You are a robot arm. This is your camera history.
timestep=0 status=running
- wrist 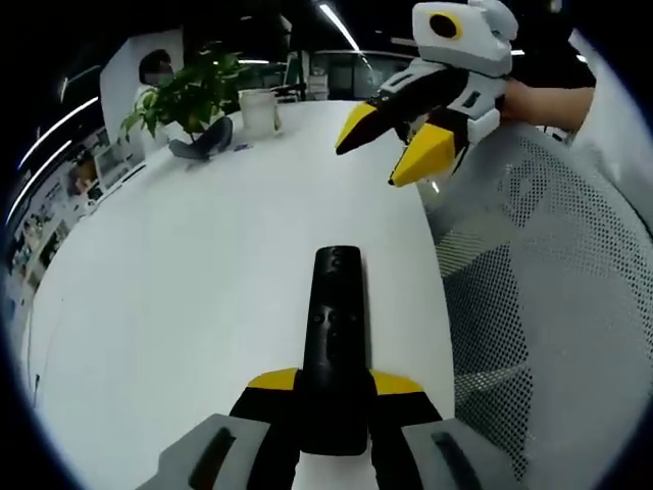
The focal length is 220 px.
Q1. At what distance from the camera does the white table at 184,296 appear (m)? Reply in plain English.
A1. Along the camera's viewing axis, the white table at 184,296 is 0.163 m out.

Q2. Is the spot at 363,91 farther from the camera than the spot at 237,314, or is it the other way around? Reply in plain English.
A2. Of the spot at 363,91 and the spot at 237,314, the more distant from the viewpoint is the spot at 363,91.

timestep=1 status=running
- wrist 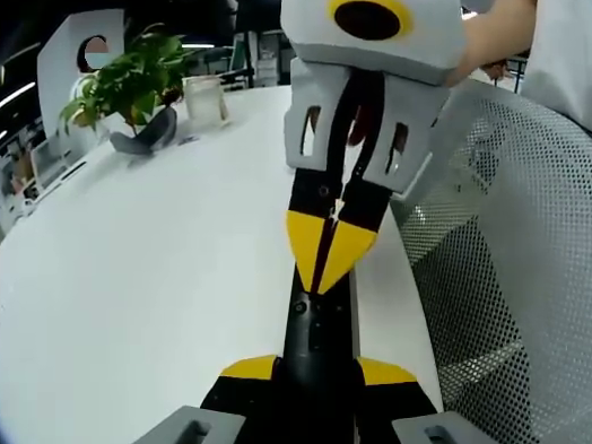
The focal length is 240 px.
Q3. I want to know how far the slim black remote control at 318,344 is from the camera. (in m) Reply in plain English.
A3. Along the camera's viewing axis, the slim black remote control at 318,344 is 0.111 m out.

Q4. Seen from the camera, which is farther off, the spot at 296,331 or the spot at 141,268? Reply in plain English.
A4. Comparing how far the spot at 296,331 and the spot at 141,268 are from the camera, the farther is the spot at 141,268.

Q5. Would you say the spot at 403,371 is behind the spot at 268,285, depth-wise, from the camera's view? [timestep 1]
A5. No

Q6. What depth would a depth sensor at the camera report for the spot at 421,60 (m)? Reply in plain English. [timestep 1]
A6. As far as I can tell, the spot at 421,60 is 0.074 m from the camera.

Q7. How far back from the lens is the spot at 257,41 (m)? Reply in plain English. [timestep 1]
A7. Along the camera's viewing axis, the spot at 257,41 is 4.747 m out.

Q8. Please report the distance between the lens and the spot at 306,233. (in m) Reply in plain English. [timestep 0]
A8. Measured from the camera, the spot at 306,233 is 0.216 m away.

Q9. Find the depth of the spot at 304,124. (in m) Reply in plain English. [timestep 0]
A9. As far as I can tell, the spot at 304,124 is 0.572 m from the camera.

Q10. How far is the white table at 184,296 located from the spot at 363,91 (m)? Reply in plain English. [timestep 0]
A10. In the real scene, the white table at 184,296 and the spot at 363,91 are separated by 6.167 m, point to point.

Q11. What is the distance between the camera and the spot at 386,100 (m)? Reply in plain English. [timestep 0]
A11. The spot at 386,100 has a depth from the camera of 0.133 m.

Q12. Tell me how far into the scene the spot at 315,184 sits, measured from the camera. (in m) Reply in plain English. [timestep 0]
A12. The spot at 315,184 is at a depth of 0.286 m.

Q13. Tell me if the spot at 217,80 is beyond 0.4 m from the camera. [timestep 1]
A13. Yes

